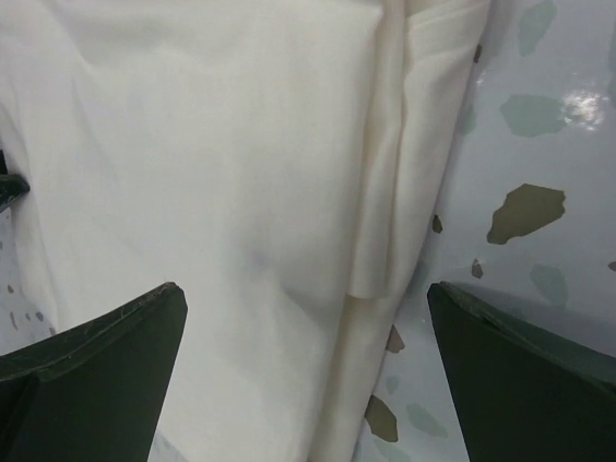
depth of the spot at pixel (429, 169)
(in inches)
Approx. 5.6in
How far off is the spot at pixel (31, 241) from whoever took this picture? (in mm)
Approx. 333mm
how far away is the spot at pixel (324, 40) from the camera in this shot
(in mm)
Approx. 137mm
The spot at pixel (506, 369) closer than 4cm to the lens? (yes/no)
No
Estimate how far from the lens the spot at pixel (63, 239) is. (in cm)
Approx. 28.4cm
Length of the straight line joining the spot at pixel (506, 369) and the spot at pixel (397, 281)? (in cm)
Approx. 6.6cm
